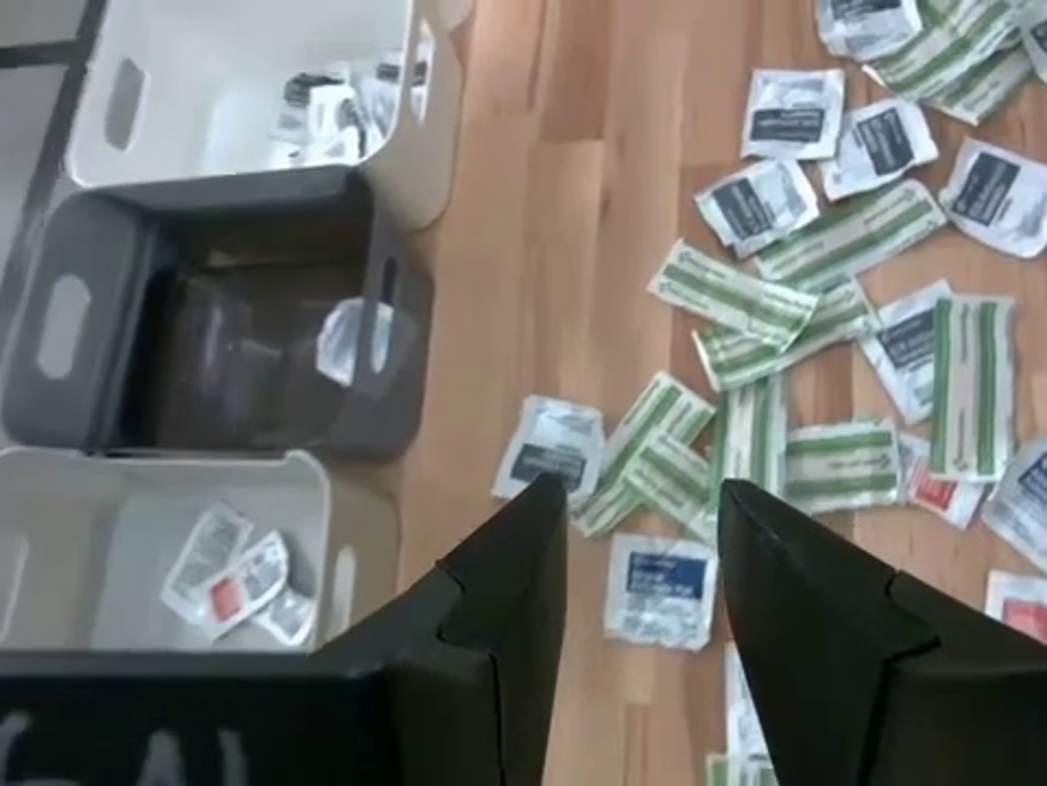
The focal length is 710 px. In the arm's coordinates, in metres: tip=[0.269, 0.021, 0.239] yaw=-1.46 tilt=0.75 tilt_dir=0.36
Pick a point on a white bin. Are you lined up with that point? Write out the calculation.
White bin: at (127, 544)
Spot straight below the gripper: (728, 622)
Gap right in the picture ~ -0.330 m
Gap up in the picture ~ 0.047 m
Picture right, in the arm's axes = (cos(yaw), sin(yaw)) = (cos(-1.46), sin(-1.46)) = (0.111, -0.994)
Picture up, in the arm's axes = (-sin(yaw), cos(yaw)) = (0.994, 0.111)
Move = gap right * picture right + gap up * picture up = -0.330 * (0.111, -0.994) + 0.047 * (0.994, 0.111) = (0.010, 0.333) m
New position = tip + move = (0.269, 0.021) + (0.010, 0.333) = (0.279, 0.354) m
Length of the move = sqrt(0.010**2 + 0.333**2) = 0.333 m
Lined up (within 0.02 m)? 0.333 >= 0.02, so no
